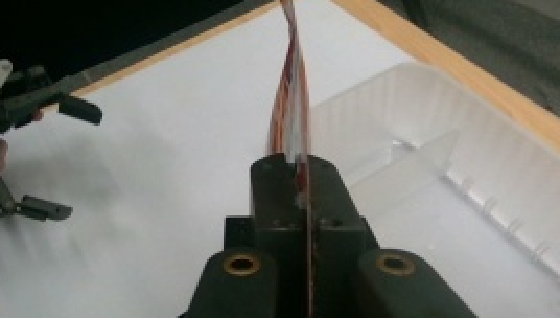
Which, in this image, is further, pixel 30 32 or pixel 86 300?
pixel 30 32

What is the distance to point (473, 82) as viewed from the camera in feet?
1.738

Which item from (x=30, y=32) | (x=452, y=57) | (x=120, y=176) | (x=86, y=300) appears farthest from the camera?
(x=30, y=32)

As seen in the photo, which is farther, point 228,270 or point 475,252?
point 475,252

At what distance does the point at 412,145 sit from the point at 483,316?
17.0 cm

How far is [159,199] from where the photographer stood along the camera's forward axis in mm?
435

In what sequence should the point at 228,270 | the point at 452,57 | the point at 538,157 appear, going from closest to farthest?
the point at 228,270 → the point at 538,157 → the point at 452,57

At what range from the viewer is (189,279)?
15.05 inches

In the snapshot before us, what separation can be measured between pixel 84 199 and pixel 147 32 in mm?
1018

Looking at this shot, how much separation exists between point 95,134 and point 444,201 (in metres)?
0.366

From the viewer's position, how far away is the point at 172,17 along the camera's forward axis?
1.373 metres

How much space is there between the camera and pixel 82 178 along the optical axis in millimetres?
457

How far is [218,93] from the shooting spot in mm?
520

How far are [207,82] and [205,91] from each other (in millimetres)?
14

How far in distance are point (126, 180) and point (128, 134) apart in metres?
0.063

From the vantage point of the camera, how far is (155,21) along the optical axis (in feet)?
4.410

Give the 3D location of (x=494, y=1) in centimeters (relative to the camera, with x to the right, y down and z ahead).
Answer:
(75.9, -56.2, 167.1)

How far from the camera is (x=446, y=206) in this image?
0.406 m

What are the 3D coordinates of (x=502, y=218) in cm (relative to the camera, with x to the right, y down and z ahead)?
(18.4, 5.0, 38.9)

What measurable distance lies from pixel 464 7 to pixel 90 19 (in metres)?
1.266

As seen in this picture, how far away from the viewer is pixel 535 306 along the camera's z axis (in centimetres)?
35.0

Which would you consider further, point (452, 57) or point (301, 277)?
point (452, 57)

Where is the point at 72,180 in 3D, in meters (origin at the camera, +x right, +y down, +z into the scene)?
(-0.216, 0.023, 0.455)
